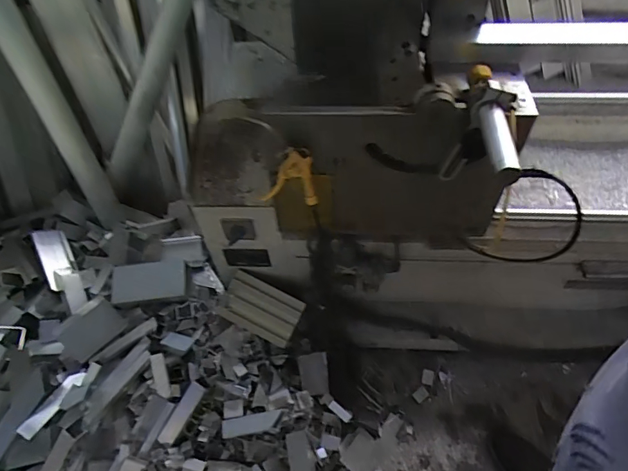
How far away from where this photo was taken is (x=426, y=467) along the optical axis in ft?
3.938

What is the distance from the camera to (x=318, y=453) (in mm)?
1153

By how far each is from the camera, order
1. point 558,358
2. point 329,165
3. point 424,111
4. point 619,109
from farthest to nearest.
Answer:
point 619,109 → point 558,358 → point 329,165 → point 424,111

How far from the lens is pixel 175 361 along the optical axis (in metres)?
1.192

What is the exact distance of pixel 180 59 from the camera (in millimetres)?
1564

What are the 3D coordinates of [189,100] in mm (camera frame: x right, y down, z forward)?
(-456, -494, 1647)

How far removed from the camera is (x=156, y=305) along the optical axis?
125.1 centimetres

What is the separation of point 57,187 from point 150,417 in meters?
0.971

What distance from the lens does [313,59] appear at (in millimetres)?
970

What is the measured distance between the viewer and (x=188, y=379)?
1182 millimetres

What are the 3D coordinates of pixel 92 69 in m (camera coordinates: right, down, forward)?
(-0.769, -0.579, 1.566)

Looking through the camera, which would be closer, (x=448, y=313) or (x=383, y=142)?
(x=383, y=142)

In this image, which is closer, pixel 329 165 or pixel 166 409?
pixel 329 165

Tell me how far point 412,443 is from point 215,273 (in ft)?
2.411

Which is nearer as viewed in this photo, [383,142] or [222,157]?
[383,142]

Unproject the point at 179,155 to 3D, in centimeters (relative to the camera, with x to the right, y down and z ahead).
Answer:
(-53.9, -32.2, 180.8)

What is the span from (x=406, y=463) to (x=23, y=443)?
1.001 meters

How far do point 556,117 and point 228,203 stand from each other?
3.525ft

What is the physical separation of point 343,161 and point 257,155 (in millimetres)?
258

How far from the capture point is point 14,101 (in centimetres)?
145.3

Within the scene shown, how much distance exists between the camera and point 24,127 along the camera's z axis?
59.83 inches

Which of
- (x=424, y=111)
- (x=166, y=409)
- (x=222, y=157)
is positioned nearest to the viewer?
(x=424, y=111)

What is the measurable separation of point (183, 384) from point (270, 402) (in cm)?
23.7
